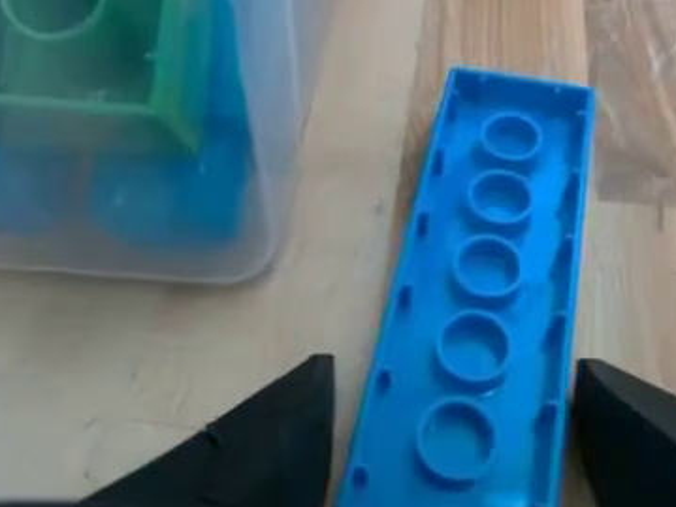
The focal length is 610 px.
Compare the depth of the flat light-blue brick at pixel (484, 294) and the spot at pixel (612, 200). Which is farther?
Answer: That would be the spot at pixel (612, 200).
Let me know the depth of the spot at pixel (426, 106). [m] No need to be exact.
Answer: Roughly 0.14 m.
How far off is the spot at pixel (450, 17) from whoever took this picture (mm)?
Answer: Its depth is about 152 mm.
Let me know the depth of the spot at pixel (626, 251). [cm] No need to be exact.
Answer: It's roughly 11 cm from the lens.
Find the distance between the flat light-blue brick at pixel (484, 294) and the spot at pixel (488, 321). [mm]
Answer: They're about 5 mm apart.
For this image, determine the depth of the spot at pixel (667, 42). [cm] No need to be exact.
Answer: Around 14 cm.
